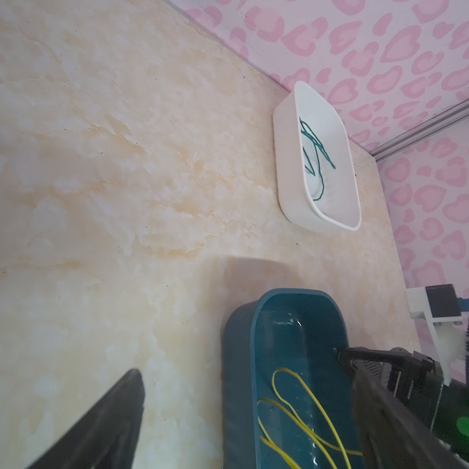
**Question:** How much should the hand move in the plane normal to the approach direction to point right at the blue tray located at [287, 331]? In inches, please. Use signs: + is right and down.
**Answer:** 2.4, 7.1

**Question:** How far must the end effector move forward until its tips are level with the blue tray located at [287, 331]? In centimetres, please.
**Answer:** 20.1

